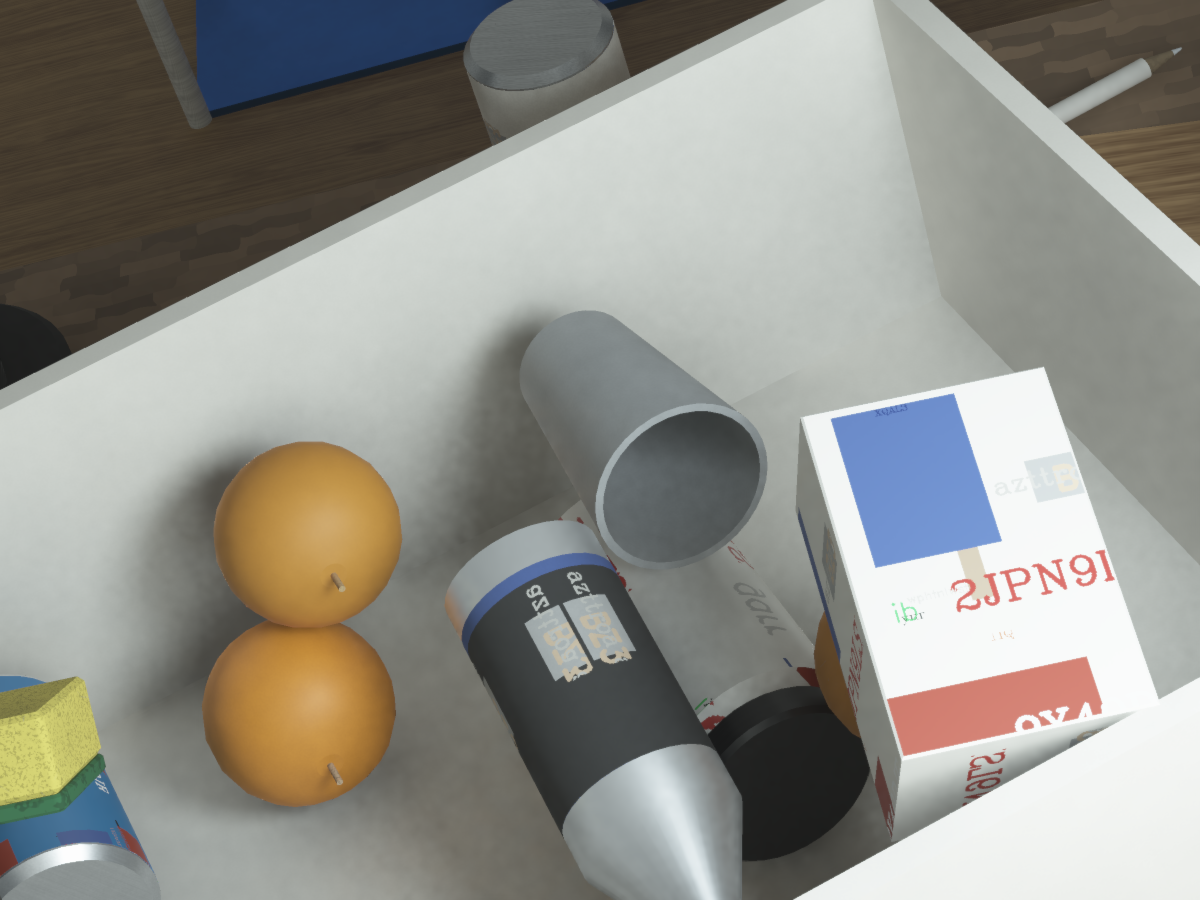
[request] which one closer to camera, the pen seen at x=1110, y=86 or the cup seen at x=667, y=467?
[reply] The cup is closer.
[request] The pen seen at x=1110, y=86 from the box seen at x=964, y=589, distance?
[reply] Close to 0.507 m.
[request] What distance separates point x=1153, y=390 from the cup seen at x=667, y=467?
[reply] About 0.182 m.
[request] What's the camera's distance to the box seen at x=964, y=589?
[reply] 0.946 m from the camera.
